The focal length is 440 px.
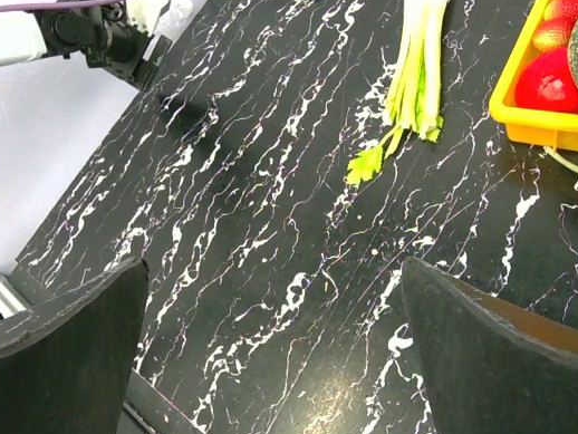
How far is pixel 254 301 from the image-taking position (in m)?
0.513

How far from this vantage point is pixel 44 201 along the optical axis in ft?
2.669

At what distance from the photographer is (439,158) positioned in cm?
49.7

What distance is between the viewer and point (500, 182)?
45.4 centimetres

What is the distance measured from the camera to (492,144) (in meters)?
0.479

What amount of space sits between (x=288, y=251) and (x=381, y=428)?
21.6 cm

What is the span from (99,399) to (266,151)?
1.749 ft

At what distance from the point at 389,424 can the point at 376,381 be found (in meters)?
0.039

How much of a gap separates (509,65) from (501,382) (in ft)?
1.458

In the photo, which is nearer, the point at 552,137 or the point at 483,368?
the point at 483,368

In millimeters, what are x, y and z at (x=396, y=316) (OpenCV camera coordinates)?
(107, 98, 436)

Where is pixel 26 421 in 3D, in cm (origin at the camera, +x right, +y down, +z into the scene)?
(-4.7, 3.6, 7.7)

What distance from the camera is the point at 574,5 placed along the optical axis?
43.5 centimetres

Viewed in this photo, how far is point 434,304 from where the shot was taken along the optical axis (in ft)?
0.390

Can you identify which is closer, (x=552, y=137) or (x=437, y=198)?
(x=552, y=137)

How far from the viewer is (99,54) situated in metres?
0.620

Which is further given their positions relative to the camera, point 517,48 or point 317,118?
point 317,118

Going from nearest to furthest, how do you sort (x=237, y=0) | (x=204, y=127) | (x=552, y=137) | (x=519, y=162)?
(x=552, y=137), (x=519, y=162), (x=204, y=127), (x=237, y=0)

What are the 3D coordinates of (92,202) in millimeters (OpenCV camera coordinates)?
(-340, -25, 745)

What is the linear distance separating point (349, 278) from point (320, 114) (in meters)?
0.249

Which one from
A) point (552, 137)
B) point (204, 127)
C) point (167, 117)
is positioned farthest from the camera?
point (167, 117)

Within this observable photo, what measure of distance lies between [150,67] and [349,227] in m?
0.455

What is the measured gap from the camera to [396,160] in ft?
1.709
